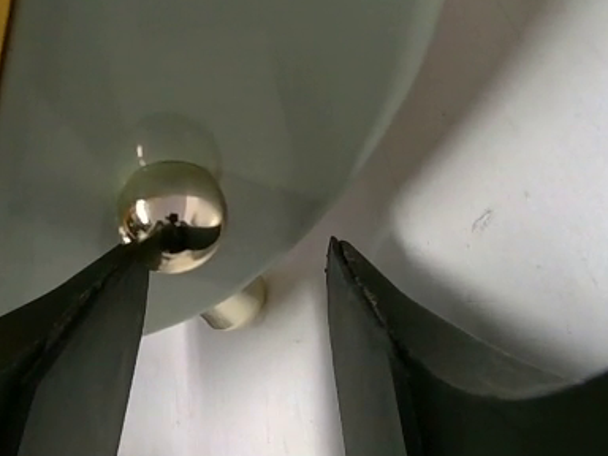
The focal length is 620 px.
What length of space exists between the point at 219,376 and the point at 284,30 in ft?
0.568

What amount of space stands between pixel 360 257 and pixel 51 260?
0.226 feet

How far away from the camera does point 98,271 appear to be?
4.63 inches

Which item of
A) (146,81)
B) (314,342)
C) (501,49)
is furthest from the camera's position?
(314,342)

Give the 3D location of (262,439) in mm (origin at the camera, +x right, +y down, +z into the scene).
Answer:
(-14, 68, 204)

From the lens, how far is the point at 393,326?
0.095m

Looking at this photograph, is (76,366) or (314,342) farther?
(314,342)

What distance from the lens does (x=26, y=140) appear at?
0.107m

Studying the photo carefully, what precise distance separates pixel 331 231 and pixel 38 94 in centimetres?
10.1

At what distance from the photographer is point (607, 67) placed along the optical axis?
10.8 cm

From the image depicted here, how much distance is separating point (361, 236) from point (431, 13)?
0.076 m

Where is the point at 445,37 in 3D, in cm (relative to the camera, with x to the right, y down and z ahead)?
(3.4, -4.6, 14.8)

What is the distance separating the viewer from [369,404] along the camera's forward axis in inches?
3.84

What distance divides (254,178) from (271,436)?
104 millimetres

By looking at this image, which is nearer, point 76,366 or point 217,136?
point 76,366

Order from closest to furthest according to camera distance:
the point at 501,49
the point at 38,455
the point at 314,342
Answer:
1. the point at 38,455
2. the point at 501,49
3. the point at 314,342

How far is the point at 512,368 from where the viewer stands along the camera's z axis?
0.079 m

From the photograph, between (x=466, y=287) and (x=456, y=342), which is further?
(x=466, y=287)

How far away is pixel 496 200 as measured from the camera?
12.7cm

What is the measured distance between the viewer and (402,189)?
15.5 centimetres

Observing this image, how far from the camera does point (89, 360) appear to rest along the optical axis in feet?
0.323

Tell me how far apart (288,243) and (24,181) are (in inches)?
2.42

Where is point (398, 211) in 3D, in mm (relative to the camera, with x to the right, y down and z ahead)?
(23, -4, 156)
